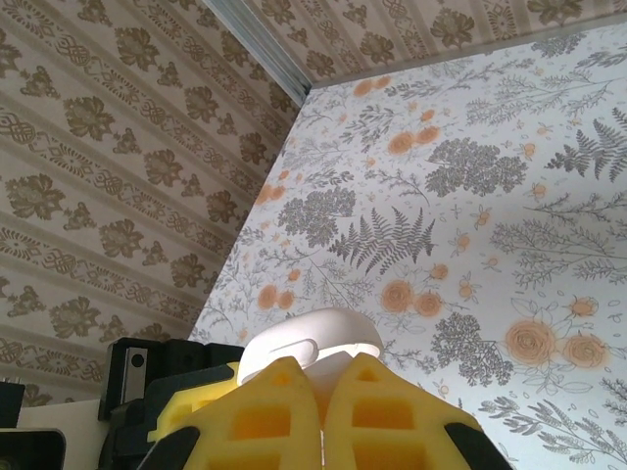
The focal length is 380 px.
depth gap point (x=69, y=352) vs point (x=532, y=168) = 174mm
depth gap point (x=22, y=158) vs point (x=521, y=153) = 90mm
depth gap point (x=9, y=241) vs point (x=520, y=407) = 202mm
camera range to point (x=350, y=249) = 532mm
